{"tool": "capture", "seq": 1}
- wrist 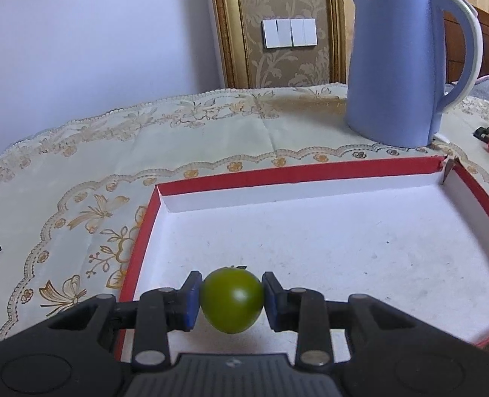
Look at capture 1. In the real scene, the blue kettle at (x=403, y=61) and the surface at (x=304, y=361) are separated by 14.0 inches, point to point.
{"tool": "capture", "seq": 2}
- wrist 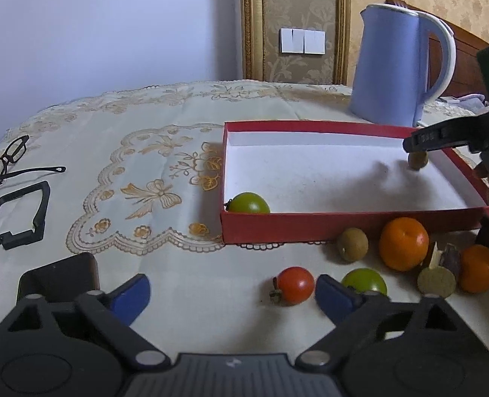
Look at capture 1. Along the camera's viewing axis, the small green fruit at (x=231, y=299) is 4.9 inches out.
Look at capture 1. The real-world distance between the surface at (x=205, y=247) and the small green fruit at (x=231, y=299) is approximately 4.4 inches.
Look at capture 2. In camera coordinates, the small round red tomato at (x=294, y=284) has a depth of 6.9 inches.
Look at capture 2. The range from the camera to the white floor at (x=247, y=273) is 8.1 inches.
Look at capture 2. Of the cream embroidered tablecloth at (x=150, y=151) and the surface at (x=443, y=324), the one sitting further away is the cream embroidered tablecloth at (x=150, y=151).
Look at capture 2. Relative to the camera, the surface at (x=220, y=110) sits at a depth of 19.5 inches.
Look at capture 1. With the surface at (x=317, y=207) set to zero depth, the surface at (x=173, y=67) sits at 21.4 inches.
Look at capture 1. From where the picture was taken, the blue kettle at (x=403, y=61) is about 11.0 inches away.
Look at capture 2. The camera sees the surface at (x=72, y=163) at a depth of 14.0 inches.
